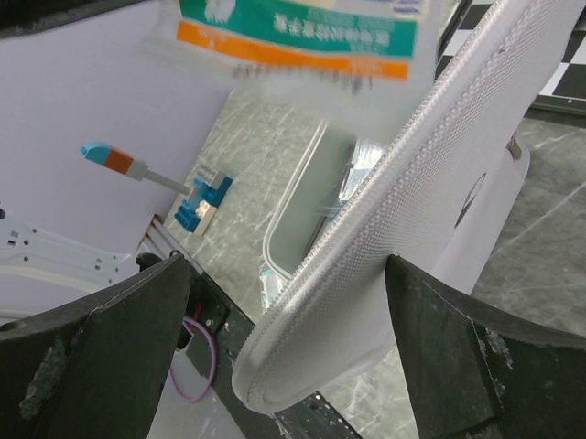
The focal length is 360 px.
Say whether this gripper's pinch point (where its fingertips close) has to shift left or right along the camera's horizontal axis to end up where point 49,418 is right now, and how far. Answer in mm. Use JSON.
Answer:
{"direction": "left", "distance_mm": 43}

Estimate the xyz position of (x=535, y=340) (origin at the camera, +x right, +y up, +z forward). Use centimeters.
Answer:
(4.0, -2.1, 6.1)

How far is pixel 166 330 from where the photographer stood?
122 millimetres

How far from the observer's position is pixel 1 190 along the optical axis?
65.4cm

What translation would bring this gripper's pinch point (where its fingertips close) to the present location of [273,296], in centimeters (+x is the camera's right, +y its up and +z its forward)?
(-3.4, -9.8, 38.2)

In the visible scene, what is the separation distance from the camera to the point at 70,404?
0.073 m

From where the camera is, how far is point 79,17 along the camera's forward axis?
0.114 m

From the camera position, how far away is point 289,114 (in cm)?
65.0

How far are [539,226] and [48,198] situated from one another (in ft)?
2.678

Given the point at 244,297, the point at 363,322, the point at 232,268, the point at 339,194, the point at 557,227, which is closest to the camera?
the point at 363,322

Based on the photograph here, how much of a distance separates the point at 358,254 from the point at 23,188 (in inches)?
30.57

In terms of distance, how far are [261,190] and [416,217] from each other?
502mm

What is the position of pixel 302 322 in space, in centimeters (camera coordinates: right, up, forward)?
(0.1, -3.5, 12.2)

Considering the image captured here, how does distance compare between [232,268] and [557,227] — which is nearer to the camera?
[557,227]

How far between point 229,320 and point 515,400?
55.5 centimetres

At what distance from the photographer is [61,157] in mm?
695

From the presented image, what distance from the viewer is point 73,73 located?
2.168 feet

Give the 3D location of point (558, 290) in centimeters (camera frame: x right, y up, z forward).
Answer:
(22.9, -6.4, 31.4)

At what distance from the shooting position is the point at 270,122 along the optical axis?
68.2 centimetres

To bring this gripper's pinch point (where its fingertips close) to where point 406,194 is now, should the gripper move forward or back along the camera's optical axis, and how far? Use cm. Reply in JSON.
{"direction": "back", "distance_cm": 2.2}

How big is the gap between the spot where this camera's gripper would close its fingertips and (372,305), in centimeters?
4.4

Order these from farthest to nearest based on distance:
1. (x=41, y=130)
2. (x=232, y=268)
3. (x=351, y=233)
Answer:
1. (x=41, y=130)
2. (x=232, y=268)
3. (x=351, y=233)

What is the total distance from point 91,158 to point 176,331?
1.779 feet

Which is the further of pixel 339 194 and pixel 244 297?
pixel 244 297

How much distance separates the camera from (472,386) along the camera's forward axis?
7.3 cm

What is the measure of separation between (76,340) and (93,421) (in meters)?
0.022

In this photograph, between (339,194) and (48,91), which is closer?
(339,194)
